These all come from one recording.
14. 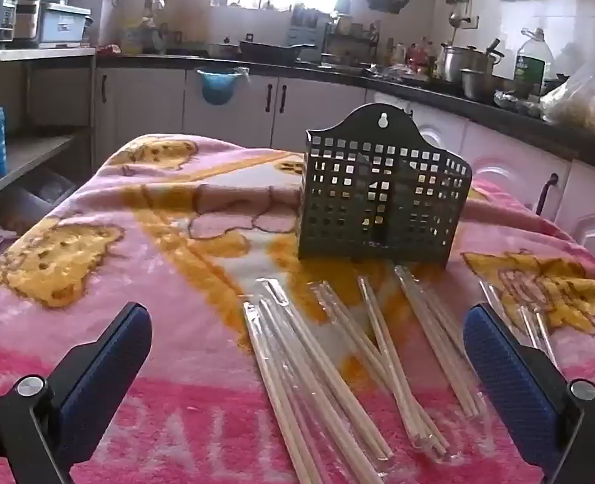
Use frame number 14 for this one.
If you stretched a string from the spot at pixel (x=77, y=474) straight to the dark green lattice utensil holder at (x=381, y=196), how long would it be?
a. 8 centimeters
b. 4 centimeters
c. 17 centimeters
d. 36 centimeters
d

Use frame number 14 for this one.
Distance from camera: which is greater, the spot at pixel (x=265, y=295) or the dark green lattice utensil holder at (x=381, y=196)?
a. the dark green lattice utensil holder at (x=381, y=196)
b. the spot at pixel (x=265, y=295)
a

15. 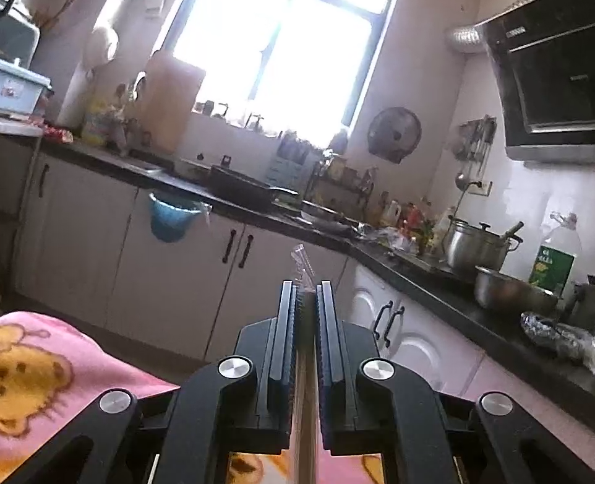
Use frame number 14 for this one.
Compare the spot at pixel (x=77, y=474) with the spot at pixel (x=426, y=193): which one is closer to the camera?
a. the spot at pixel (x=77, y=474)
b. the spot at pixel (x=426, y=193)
a

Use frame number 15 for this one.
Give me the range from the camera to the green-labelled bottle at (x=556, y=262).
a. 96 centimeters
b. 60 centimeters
a

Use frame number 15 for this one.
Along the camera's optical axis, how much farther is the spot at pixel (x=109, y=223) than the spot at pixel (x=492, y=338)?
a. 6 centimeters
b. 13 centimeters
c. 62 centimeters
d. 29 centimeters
c

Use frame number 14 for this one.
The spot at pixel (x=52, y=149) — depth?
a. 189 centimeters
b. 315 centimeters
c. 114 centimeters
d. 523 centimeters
c

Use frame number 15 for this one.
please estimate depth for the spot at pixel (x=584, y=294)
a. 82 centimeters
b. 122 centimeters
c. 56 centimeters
a

